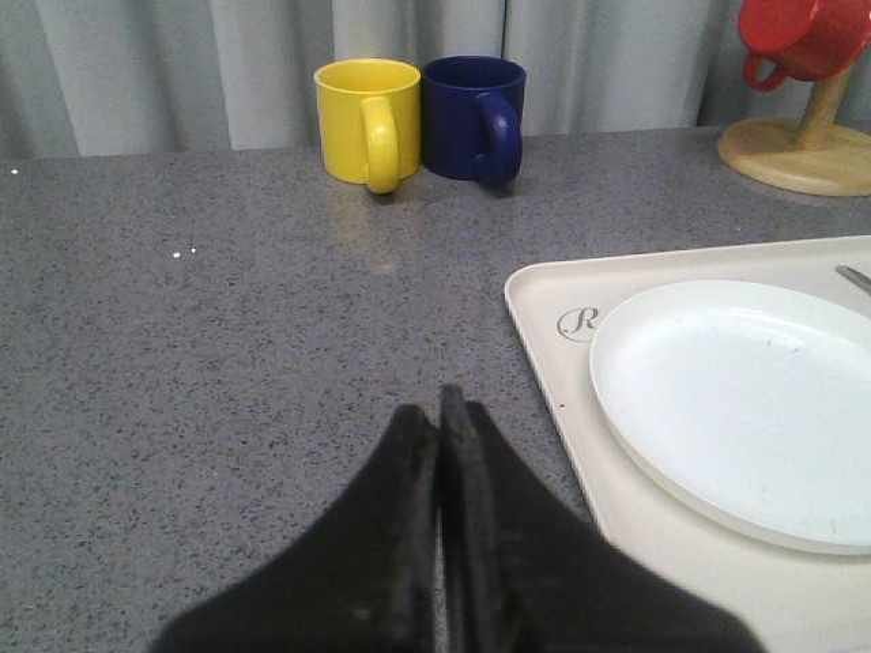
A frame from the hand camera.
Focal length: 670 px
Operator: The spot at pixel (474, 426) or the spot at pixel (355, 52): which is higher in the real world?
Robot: the spot at pixel (474, 426)
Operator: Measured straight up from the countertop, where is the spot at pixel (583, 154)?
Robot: 0.0 centimeters
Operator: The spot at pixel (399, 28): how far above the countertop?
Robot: 9.9 centimeters
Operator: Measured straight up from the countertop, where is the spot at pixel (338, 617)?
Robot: 20.1 centimeters
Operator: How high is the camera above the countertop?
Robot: 25.6 centimeters
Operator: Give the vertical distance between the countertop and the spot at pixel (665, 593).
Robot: 19.8 centimeters
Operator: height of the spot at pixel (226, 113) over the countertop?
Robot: 2.7 centimeters
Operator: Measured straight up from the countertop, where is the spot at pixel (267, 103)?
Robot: 4.0 centimeters
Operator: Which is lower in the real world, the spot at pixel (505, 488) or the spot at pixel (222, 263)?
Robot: the spot at pixel (222, 263)
